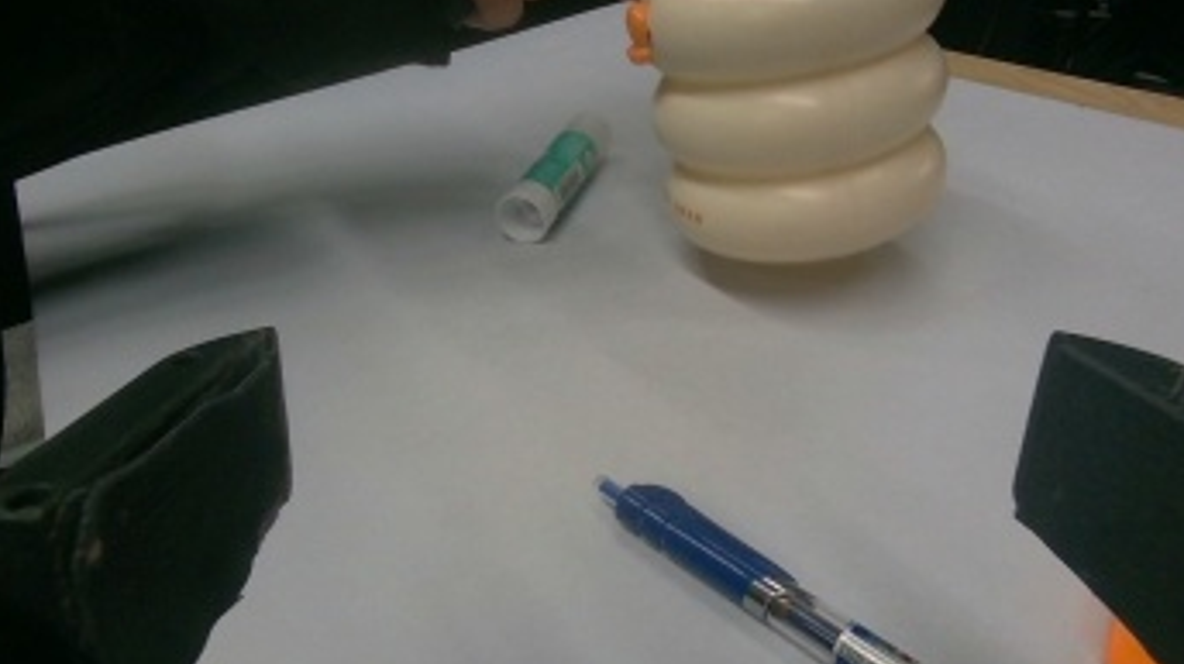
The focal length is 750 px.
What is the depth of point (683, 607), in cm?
18.7
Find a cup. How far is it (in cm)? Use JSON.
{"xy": [800, 94], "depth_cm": 23.1}
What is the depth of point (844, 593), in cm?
18.6
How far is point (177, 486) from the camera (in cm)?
6.7
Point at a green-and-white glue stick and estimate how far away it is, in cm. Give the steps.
Position in the image: (555, 177)
Edges: (535, 163), (576, 200)
Apparent size = sqrt((576 - 535)^2 + (200 - 163)^2) = 55 px
Physical size ≈ 2.6 cm
Distance = focal length * physical size / apparent size = 750 * 2.6 / 55 = 35.5 cm
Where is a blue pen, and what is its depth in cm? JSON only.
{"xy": [776, 590], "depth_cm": 17.7}
